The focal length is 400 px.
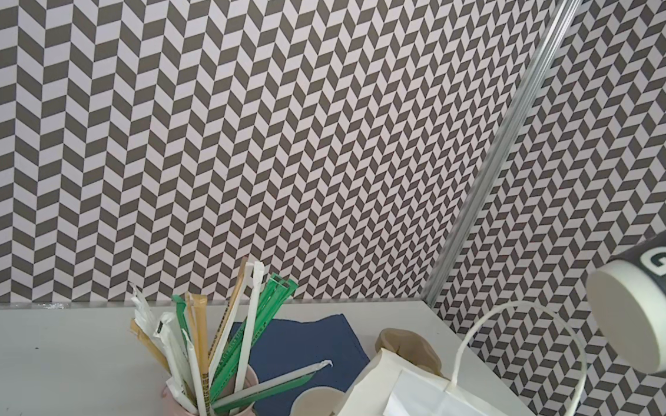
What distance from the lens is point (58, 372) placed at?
475 millimetres

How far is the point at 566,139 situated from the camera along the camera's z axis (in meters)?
0.88

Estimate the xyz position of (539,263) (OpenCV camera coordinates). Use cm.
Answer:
(45.4, 11.7, 89.0)

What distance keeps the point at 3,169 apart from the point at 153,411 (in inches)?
13.57

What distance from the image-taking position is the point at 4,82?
1.507 ft

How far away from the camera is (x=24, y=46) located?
458 mm

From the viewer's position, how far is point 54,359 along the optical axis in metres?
0.49

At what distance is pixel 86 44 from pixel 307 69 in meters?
0.31

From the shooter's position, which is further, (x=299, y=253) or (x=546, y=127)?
(x=546, y=127)

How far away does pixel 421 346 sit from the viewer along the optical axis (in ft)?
2.42

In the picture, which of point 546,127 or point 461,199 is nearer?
point 546,127

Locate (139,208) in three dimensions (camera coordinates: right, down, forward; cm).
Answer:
(-29.7, 0.4, 59.8)

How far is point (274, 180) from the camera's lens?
705 mm

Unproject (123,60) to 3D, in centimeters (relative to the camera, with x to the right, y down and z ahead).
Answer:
(-27.2, -17.8, 51.7)

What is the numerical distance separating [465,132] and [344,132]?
1.044 feet

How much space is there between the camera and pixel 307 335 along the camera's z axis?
0.63 meters

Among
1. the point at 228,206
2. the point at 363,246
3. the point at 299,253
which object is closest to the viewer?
the point at 228,206

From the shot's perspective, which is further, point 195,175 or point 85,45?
point 195,175

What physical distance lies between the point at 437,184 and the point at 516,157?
20.1cm

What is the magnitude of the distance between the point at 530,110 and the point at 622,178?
0.24 m

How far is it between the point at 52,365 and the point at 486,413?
0.51 metres

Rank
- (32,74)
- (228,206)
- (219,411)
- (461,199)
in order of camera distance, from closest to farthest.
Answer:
(219,411) < (32,74) < (228,206) < (461,199)

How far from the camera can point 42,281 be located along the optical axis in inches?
22.05
